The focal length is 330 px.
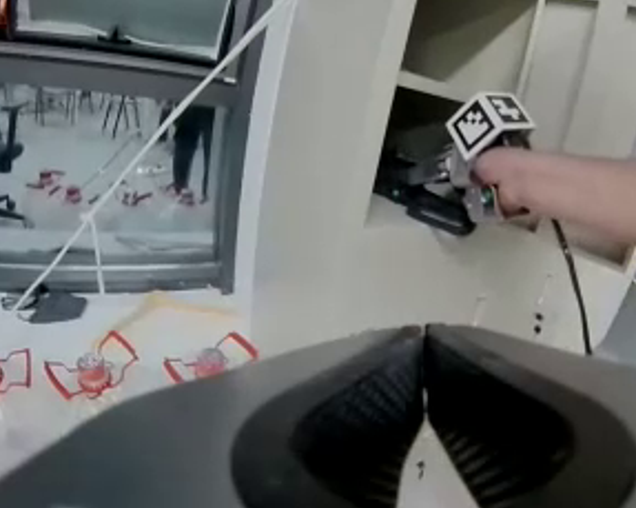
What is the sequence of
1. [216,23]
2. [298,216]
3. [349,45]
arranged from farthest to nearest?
1. [216,23]
2. [298,216]
3. [349,45]

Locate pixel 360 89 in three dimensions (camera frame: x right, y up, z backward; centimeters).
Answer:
(4.5, 19.7, -37.0)

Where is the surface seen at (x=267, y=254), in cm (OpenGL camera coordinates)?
(-11.0, -0.1, -75.2)

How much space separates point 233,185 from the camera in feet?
3.398

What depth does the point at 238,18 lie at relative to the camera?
804mm

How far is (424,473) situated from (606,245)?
0.930 meters

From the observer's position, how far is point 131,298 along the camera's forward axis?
105.7cm

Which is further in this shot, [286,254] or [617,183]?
[286,254]

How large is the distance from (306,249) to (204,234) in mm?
834

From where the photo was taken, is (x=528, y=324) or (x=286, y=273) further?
(x=528, y=324)

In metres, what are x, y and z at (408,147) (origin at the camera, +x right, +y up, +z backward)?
(0.205, 0.244, -0.724)

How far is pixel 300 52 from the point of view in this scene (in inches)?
21.78

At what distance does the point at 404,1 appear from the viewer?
0.296 m

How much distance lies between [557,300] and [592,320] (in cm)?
43.4

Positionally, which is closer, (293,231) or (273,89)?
(293,231)

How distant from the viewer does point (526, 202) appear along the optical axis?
340mm

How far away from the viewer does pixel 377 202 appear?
1.736ft

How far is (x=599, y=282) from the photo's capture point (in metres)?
0.923

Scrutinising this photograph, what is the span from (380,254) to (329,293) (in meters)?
0.090

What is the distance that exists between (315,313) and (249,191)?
0.540 meters

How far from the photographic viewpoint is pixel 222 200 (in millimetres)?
1094

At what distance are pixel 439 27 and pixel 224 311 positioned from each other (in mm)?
1015

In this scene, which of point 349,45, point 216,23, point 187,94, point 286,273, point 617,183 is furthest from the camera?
point 216,23
